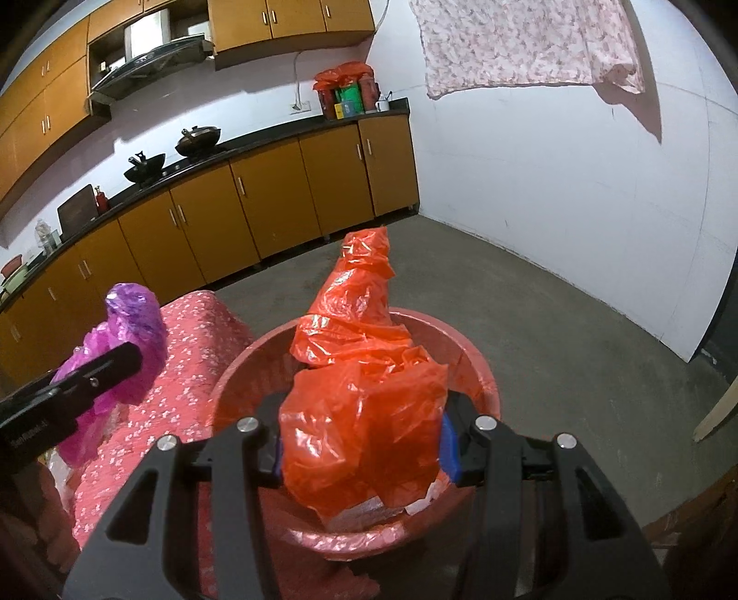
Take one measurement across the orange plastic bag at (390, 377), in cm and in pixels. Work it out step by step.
Actual span ≈ 4.7 cm
Edges: (313, 369), (447, 384)
Span in the image = √((447 − 313)² + (384 − 369)²) = 135 px
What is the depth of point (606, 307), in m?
0.881
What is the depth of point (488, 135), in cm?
112.5
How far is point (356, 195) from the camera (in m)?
1.724
